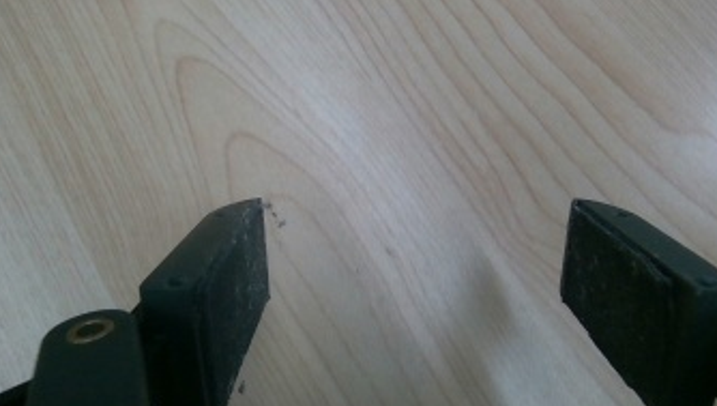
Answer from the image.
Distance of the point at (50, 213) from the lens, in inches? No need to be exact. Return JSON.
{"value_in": 5}
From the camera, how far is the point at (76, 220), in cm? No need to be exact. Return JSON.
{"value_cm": 12}
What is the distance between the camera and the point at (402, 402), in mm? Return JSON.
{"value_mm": 114}
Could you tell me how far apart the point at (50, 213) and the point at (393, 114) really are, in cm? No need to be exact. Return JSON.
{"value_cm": 10}
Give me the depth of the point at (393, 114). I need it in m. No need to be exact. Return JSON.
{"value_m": 0.14}
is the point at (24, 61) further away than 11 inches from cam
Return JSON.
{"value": false}
